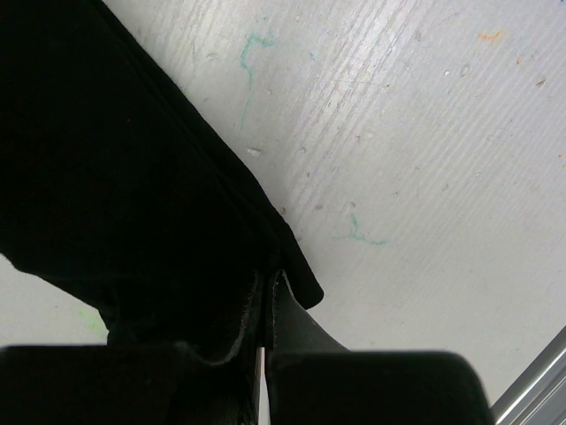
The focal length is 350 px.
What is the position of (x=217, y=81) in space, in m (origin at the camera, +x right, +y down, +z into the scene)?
(-0.027, -0.051, 0.130)

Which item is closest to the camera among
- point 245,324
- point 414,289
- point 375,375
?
point 375,375

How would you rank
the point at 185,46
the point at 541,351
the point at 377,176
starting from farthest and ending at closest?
1. the point at 541,351
2. the point at 377,176
3. the point at 185,46

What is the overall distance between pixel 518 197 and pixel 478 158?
0.03 meters

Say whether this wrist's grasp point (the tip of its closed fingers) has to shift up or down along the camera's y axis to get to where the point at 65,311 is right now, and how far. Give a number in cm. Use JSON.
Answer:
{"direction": "down", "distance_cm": 2.0}

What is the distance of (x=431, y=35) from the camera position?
0.438ft

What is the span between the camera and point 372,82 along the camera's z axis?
5.41 inches

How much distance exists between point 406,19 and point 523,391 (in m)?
0.23

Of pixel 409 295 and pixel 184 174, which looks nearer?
pixel 184 174

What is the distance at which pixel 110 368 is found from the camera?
0.105 feet

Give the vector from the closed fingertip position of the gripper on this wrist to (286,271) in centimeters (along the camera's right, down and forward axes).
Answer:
(0.7, 0.1, 1.0)

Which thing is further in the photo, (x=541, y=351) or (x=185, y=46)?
(x=541, y=351)

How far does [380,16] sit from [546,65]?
0.250ft

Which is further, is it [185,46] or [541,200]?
[541,200]

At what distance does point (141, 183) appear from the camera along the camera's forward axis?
133mm

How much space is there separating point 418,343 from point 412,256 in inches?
2.25

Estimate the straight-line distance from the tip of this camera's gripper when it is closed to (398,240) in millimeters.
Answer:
65

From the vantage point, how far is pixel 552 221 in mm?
174

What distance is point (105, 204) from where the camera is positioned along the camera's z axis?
13.3cm

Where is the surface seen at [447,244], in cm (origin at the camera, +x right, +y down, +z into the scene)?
(7.9, 1.5, 17.1)

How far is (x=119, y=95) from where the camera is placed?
12.2 centimetres

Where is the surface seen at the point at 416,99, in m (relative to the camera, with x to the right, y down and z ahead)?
(0.053, -0.048, 0.142)

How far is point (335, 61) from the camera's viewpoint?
13.3 cm

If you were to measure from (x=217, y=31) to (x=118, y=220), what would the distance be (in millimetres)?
81

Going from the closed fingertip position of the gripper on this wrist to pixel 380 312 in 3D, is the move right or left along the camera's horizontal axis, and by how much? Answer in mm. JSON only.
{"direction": "right", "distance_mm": 57}

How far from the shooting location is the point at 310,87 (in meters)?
0.14

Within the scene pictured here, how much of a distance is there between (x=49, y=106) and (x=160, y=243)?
0.206 feet
